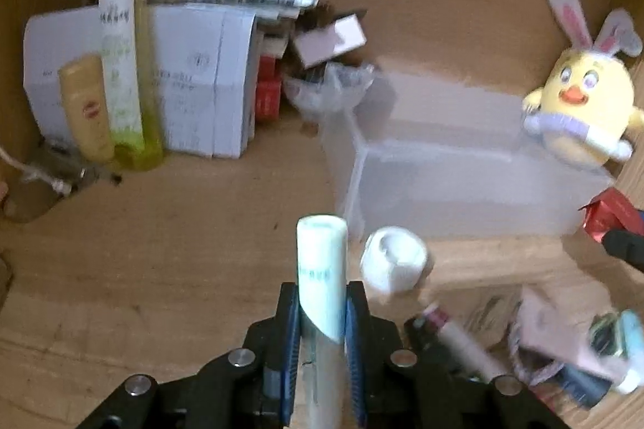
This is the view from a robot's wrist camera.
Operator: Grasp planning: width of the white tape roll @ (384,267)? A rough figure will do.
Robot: It's about 4 cm across.
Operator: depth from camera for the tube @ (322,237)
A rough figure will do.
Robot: Roughly 10 cm.
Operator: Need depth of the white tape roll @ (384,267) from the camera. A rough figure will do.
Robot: Somewhere near 20 cm.
